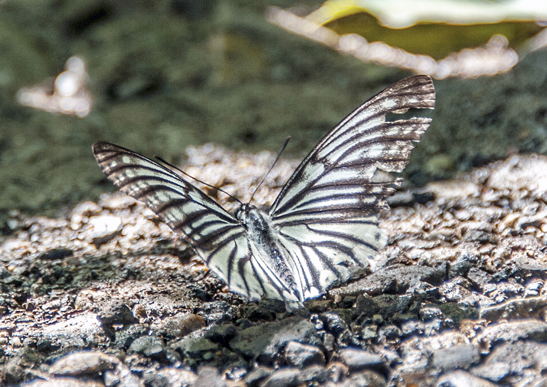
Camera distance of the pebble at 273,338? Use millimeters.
Roughly 139 millimeters.

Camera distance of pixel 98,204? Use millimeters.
Roughly 191 millimeters.

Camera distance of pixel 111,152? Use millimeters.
Roughly 144 millimeters.

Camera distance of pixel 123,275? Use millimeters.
Roughly 163 millimeters.

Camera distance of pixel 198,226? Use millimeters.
Roughly 148 millimeters.

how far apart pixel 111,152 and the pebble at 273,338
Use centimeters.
Around 4.8 centimeters.

